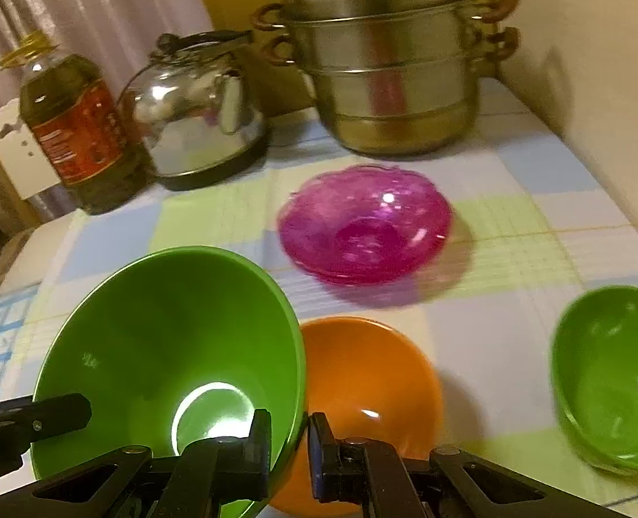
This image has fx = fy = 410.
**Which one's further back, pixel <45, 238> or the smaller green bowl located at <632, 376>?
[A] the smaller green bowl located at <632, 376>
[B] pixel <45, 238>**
[B] pixel <45, 238>

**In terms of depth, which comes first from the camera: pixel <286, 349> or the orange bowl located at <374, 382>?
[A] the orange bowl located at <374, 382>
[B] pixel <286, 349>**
[B] pixel <286, 349>

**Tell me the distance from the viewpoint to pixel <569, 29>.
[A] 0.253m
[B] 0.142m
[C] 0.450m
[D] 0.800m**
[C] 0.450m

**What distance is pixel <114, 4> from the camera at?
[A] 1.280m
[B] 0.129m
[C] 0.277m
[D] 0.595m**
[A] 1.280m

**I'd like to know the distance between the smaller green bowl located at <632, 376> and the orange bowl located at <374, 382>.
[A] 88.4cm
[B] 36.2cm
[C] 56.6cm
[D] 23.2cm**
[D] 23.2cm

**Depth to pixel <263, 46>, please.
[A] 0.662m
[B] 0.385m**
[A] 0.662m

